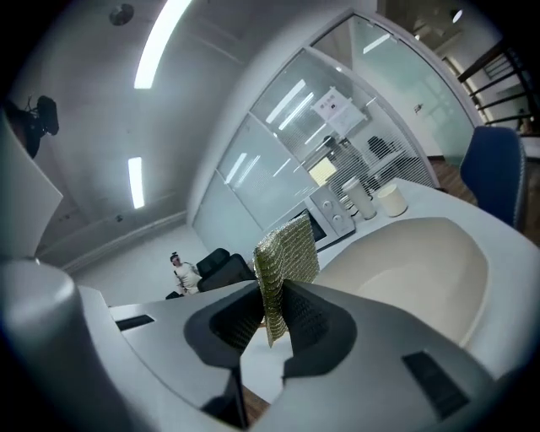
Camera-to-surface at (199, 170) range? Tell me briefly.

It's about 2.406 m away.

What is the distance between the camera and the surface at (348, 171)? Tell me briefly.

Estimated at 1.152 m.

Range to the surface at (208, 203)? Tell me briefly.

About 2.583 m from the camera.

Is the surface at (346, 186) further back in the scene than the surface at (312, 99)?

No

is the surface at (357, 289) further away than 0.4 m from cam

No

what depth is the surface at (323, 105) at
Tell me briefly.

Estimated at 1.020 m.

